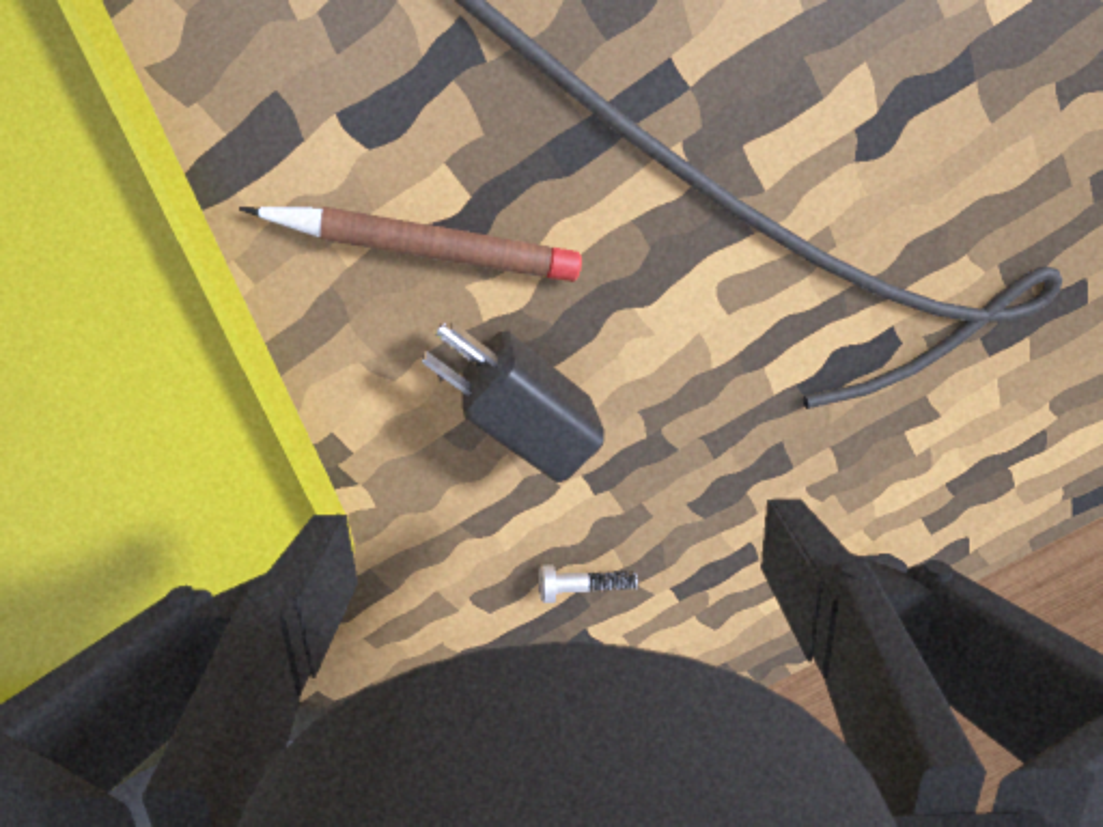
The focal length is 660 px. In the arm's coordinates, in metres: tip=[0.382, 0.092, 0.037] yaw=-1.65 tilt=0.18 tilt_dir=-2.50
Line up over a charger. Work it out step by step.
Charger: pixel (522, 401)
Spot straight below the gripper: (532, 426)
Offset right in the image ≈ -0.003 m
Offset up in the image ≈ 0.009 m
Image right, in the arm's axes = (cos(yaw), sin(yaw)) = (cos(-1.65), sin(-1.65)) = (-0.079, -0.997)
Image up, in the arm's axes = (-sin(yaw), cos(yaw)) = (0.997, -0.079)
Move = offset right · image right + offset up · image up = -0.003 · (-0.079, -0.997) + 0.009 · (0.997, -0.079) = (0.009, 0.002) m
New position = tip + move = (0.382, 0.092) + (0.009, 0.002) = (0.391, 0.094) m
Distance to move = √(0.009² + 0.002²) = 0.009 m
Lined up before moving (within 0.02 m)? 0.009 < 0.02, so yes
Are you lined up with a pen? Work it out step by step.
Pen: pixel (427, 240)
Spot straight below the gripper: (532, 426)
Offset right in the image ≈ -0.026 m
Offset up in the image ≈ 0.053 m
Image right, in the arm's axes = (cos(yaw), sin(yaw)) = (cos(-1.65), sin(-1.65)) = (-0.079, -0.997)
Image up, in the arm's axes = (-sin(yaw), cos(yaw)) = (0.997, -0.079)
Move = offset right · image right + offset up · image up = -0.026 · (-0.079, -0.997) + 0.053 · (0.997, -0.079) = (0.055, 0.022) m
New position = tip + move = (0.382, 0.092) + (0.055, 0.022) = (0.437, 0.114) m
Distance to move = √(0.055² + 0.022²) = 0.059 m
Lined up (within 0.02 m)? 0.059 ≥ 0.02, so no
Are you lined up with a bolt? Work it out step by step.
Bolt: pixel (582, 582)
Spot straight below the gripper: (532, 426)
Offset right in the image ≈ 0.019 m
Offset up in the image ≈ -0.090 m
Image right, in the arm's axes = (cos(yaw), sin(yaw)) = (cos(-1.65), sin(-1.65)) = (-0.079, -0.997)
Image up, in the arm's axes = (-sin(yaw), cos(yaw)) = (0.997, -0.079)
Move = offset right · image right + offset up · image up = 0.019 · (-0.079, -0.997) + (-0.090) · (0.997, -0.079) = (-0.091, -0.012) m
New position = tip + move = (0.382, 0.092) + (-0.091, -0.012) = (0.291, 0.080) m
Distance to move = √((-0.091)² + (-0.012)²) = 0.092 m
Lined up (within 0.02 m)? 0.092 ≥ 0.02, so no
